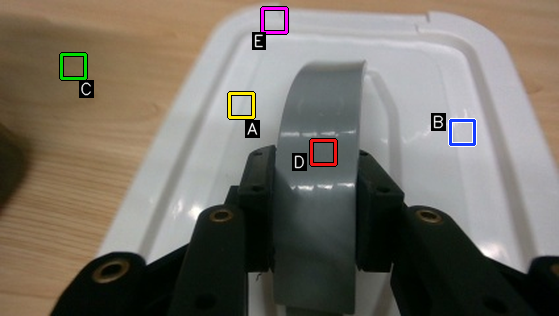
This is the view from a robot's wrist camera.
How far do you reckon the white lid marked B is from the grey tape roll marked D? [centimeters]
approx. 10.8cm
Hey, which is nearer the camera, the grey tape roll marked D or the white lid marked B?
the grey tape roll
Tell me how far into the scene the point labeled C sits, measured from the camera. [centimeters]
approx. 18.1cm
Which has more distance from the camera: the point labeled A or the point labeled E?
the point labeled E
